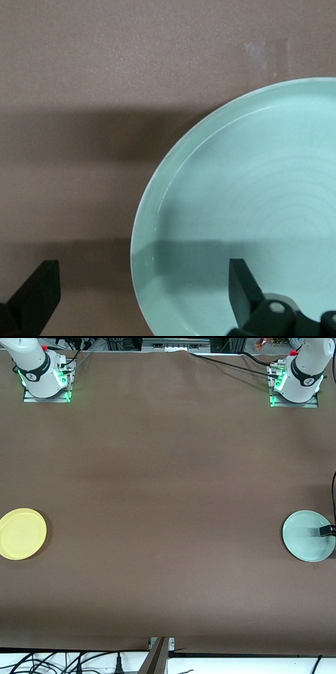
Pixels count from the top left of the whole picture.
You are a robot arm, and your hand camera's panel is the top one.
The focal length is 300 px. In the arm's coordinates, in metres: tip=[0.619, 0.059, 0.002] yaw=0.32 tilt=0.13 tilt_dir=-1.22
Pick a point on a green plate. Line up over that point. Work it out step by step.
Green plate: pixel (283, 204)
Spot straight below the gripper: (144, 263)
Error right in the image ≈ 0.078 m
Error up in the image ≈ 0.030 m
Image right, in the arm's axes = (cos(yaw), sin(yaw)) = (cos(0.32), sin(0.32)) = (0.949, 0.315)
Image up, in the arm's axes = (-sin(yaw), cos(yaw)) = (-0.315, 0.949)
Move = error right × image right + error up × image up = 0.078 × (0.949, 0.315) + 0.030 × (-0.315, 0.949) = (0.065, 0.053) m
New position = tip + move = (0.619, 0.059) + (0.065, 0.053) = (0.684, 0.112) m
Length of the move = √(0.065² + 0.053²) = 0.084 m
Lined up before moving (within 0.02 m)? 0.084 ≥ 0.02, so no
